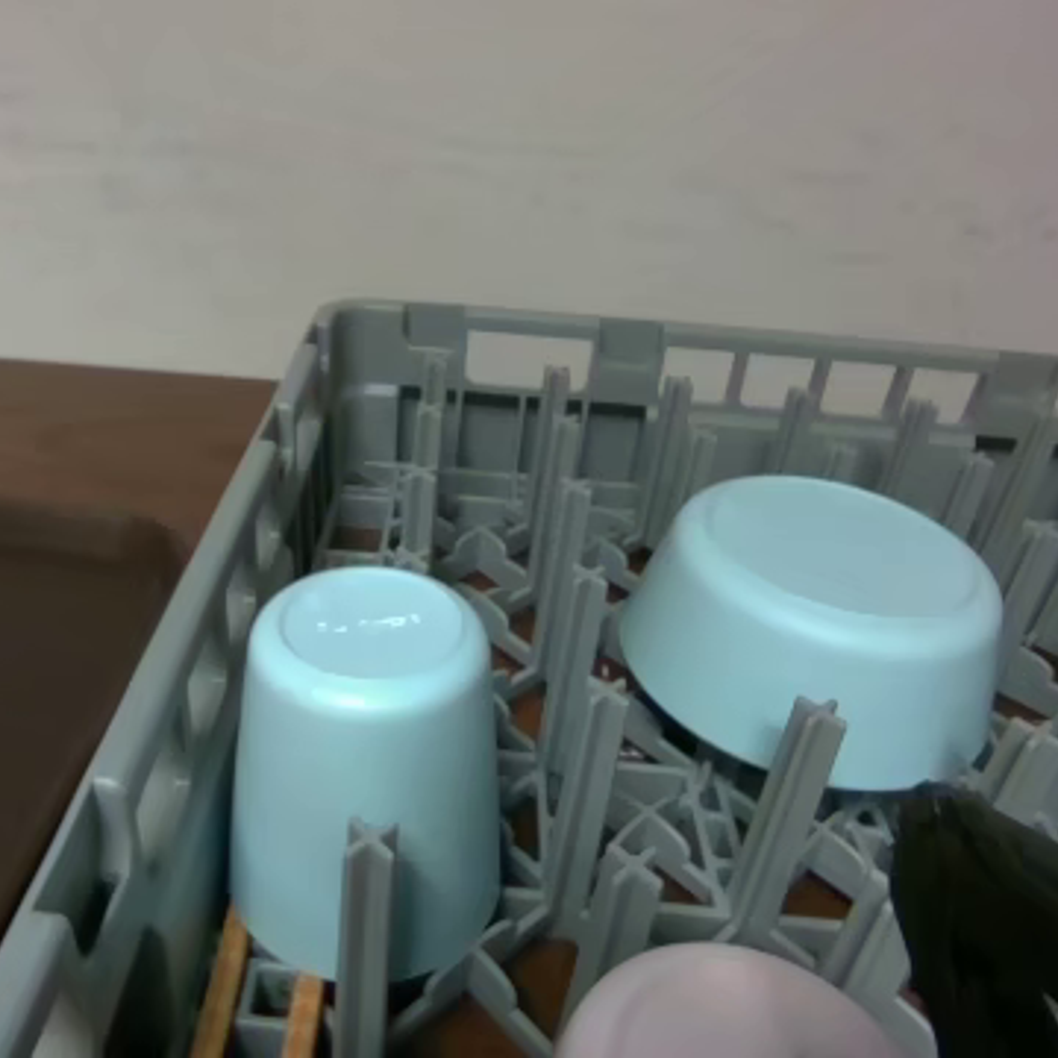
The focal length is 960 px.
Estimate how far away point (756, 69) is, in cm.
51.3
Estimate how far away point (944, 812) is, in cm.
8.6
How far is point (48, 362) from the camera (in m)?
0.630
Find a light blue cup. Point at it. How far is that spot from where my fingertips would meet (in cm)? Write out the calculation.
Where the fingertips would meet: at (400, 874), depth: about 9.5 cm
Light blue cup: at (368, 715), depth: about 20.7 cm
Ahead = object depth - fingertip depth = 20.7 - 9.5 = 11.2 cm
Right of the fingertips: about -0.7 cm
Down from the fingertips: about 0.7 cm
Straight-line distance = sqrt(ahead^2 + right^2 + down^2) = sqrt(11.2^2 + (-0.7)^2 + 0.7^2) = 11.2 cm
